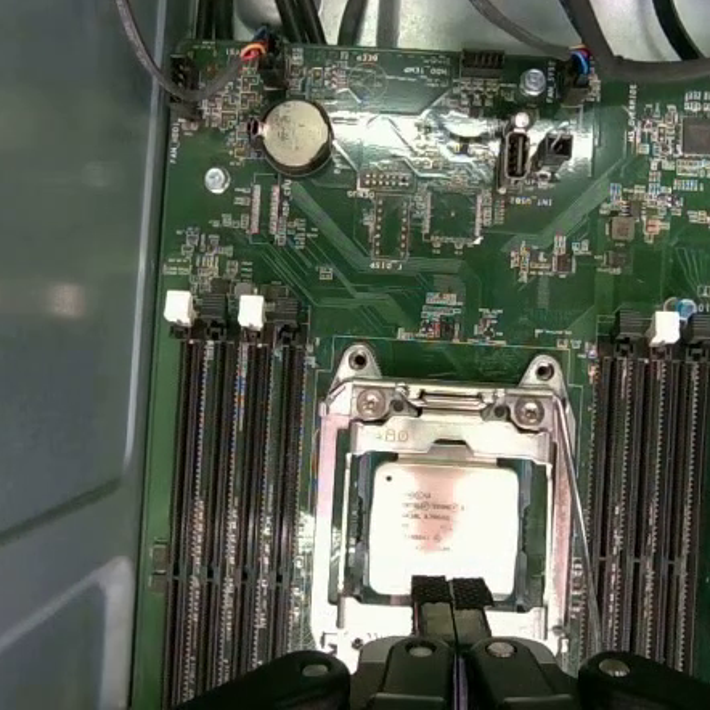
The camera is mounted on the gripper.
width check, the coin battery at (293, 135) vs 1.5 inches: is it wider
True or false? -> false
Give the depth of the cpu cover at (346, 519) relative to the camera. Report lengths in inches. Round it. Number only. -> 7
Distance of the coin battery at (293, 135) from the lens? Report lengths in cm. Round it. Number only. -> 19
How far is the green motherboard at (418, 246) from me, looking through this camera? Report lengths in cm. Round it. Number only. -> 19
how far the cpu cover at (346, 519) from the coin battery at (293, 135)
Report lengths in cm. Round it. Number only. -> 11
